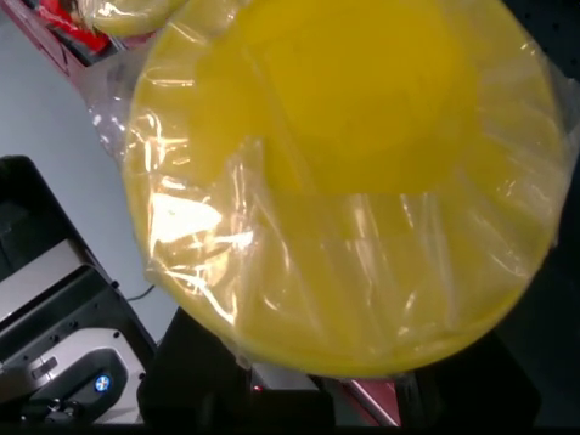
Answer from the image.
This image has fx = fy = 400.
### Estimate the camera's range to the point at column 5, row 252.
0.495 m

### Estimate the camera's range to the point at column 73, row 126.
1.724 m

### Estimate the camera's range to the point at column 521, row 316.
0.289 m

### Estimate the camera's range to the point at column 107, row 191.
1.553 m

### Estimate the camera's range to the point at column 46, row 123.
1.762 m

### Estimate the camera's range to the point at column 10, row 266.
0.484 m

